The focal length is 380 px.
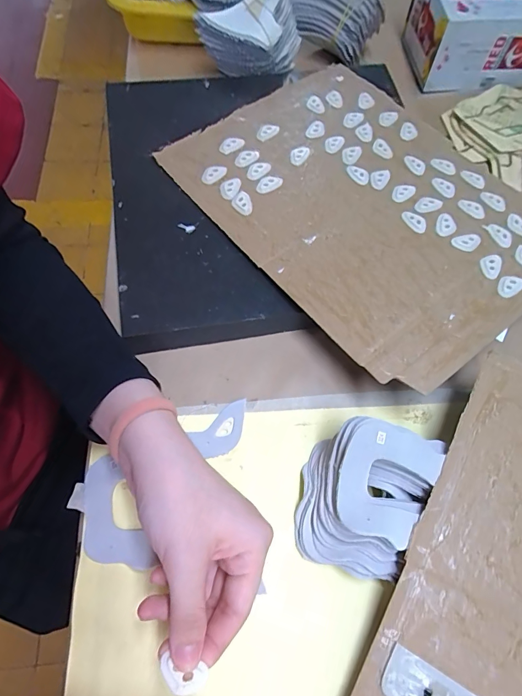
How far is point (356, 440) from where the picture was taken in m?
0.239

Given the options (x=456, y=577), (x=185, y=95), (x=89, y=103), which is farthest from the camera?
(x=89, y=103)

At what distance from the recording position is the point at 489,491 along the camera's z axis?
0.235 metres

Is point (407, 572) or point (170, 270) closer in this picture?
point (407, 572)

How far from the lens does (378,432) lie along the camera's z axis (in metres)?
0.239

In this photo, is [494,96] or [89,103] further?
[89,103]

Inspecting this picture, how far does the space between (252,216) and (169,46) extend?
28.6cm

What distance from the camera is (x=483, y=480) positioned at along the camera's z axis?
0.779 ft

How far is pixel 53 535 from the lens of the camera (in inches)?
13.97

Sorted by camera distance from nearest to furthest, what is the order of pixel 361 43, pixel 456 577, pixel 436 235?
pixel 456 577
pixel 436 235
pixel 361 43

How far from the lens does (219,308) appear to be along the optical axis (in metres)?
0.306

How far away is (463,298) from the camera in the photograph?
0.980 ft

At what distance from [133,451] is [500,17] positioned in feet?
1.712

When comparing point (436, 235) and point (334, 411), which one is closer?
point (334, 411)

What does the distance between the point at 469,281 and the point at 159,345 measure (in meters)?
0.252

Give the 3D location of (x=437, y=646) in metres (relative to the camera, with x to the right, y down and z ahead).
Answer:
(0.105, 0.178, 0.202)

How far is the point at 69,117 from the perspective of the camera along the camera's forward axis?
1.432 metres

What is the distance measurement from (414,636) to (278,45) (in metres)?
0.520

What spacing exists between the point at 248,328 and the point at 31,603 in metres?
0.384

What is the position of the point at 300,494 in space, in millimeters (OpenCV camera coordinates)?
(29, 109, 265)

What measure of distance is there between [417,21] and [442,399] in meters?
0.426

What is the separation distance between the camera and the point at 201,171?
1.205ft

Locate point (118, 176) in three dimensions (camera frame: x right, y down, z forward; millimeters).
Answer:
(-128, -150, 363)
